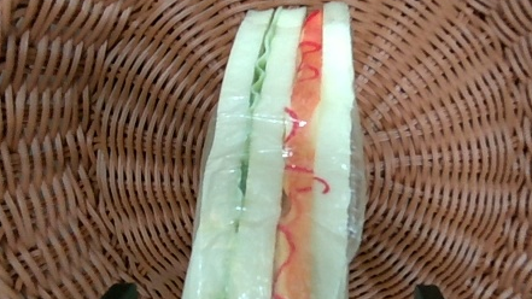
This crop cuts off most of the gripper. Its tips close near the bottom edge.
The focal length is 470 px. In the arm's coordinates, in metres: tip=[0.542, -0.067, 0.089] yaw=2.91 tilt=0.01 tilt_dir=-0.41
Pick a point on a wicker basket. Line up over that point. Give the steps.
Wicker basket: pixel (510, 99)
Going straight down, the gripper lands at: (279, 292)
Error right in the image ~ 0.108 m
Error up in the image ~ 0.060 m
Image right, in the arm's axes = (cos(yaw), sin(yaw)) = (cos(2.91), sin(2.91)) = (-0.973, 0.230)
Image up, in the arm's axes = (-sin(yaw), cos(yaw)) = (-0.230, -0.973)
Move = error right * image right + error up * image up = 0.108 * (-0.973, 0.230) + 0.060 * (-0.230, -0.973) = (-0.119, -0.034) m
Goal = tip + move = (0.542, -0.067) + (-0.119, -0.034) = (0.423, -0.101) m
Length of the move = sqrt((-0.119)**2 + (-0.034)**2) = 0.124 m
Lined up to begin with (within 0.02 m)? 0.124 >= 0.02, so no
